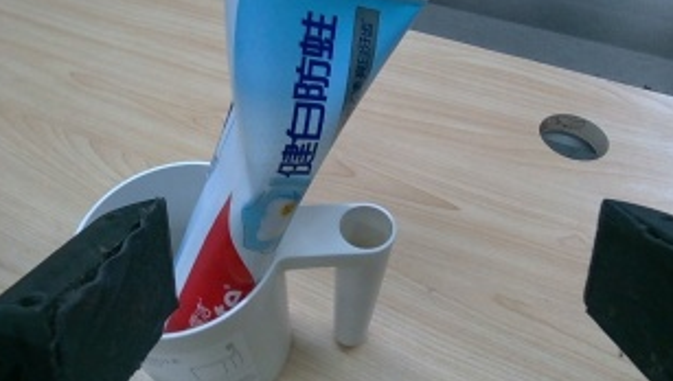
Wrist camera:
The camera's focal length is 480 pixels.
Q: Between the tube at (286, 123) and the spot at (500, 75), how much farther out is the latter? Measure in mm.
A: 277
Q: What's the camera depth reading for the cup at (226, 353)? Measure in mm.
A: 168
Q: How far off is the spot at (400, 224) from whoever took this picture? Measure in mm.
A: 296
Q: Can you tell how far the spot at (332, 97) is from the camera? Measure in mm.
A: 123
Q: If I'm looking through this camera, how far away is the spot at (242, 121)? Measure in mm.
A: 119
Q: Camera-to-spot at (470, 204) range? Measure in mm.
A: 307
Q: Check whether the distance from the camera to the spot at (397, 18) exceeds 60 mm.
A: Yes
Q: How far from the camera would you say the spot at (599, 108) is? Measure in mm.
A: 373
